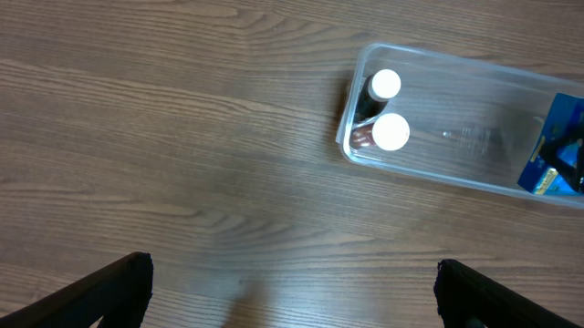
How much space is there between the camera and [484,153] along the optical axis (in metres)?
0.420

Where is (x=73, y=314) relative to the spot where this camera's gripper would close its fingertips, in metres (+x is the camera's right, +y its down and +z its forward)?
(-0.046, -0.001, -0.032)

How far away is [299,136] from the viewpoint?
1.359ft

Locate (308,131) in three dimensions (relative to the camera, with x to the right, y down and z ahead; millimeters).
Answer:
(22, -46, 414)

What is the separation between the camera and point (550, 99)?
0.421m

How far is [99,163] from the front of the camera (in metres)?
0.409

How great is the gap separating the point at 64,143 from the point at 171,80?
0.173 meters

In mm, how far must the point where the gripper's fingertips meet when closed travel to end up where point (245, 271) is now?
349

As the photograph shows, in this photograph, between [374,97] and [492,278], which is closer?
[374,97]

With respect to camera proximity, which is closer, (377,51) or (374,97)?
(374,97)

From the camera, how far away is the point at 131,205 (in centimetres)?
41.1

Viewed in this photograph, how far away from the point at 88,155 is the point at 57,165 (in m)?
0.046

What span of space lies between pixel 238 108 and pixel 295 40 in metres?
0.123

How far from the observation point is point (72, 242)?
16.19 inches

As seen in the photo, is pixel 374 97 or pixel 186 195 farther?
pixel 186 195

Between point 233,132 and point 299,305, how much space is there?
0.861ft

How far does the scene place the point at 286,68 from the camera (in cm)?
41.1

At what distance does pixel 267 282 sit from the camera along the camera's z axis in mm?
418

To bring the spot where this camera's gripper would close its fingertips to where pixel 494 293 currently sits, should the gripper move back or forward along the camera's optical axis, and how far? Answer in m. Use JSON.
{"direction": "back", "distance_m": 0.025}

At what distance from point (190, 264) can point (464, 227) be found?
0.393m

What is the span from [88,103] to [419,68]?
1.520ft

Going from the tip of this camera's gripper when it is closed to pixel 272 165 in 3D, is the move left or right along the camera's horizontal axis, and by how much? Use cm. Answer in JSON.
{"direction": "left", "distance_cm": 2.8}

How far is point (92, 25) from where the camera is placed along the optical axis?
0.404 meters

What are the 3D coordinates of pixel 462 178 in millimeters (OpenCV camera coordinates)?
(241, 19, 421)

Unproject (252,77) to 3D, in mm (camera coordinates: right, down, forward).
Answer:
(-57, -121, 411)
